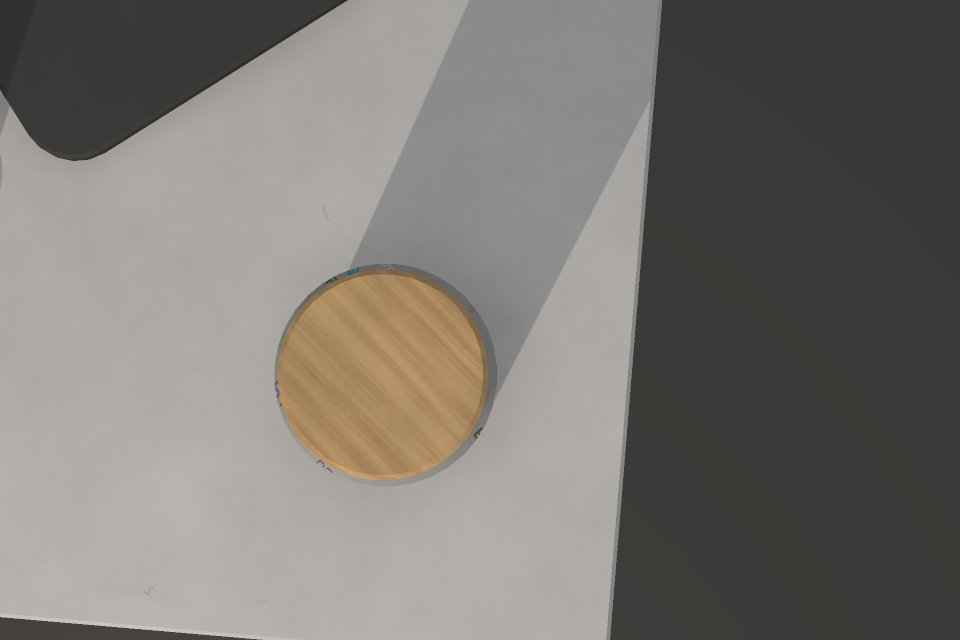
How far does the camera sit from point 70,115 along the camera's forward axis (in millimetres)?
788

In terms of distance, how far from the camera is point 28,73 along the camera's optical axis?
789mm

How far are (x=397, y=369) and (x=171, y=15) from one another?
0.821ft

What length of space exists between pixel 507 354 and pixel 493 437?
0.04m

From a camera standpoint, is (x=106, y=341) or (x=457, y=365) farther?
(x=106, y=341)

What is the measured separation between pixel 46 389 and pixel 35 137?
4.72 inches

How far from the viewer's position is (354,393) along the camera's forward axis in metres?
0.64

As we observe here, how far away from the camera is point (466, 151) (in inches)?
31.38

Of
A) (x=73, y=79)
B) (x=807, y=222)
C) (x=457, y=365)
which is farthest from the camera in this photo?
(x=807, y=222)

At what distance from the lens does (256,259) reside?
2.609 feet

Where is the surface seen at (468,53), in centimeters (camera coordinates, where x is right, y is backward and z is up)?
(-0.6, -79.9, 12.8)

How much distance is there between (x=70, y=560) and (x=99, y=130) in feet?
0.67

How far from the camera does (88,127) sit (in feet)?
2.58

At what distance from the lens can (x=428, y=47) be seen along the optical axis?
79.9 cm

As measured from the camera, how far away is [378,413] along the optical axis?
0.64 metres

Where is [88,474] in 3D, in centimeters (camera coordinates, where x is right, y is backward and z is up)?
(-18.6, -79.1, -7.4)

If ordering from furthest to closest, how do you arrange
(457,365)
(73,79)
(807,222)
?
(807,222), (73,79), (457,365)

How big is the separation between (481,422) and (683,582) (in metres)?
0.87

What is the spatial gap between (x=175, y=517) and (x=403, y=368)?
0.20 m

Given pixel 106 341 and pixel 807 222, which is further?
pixel 807 222

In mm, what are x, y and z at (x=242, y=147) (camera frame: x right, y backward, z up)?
(-114, -797, 83)

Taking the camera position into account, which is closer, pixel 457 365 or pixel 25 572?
pixel 457 365

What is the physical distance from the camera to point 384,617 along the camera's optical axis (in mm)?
788
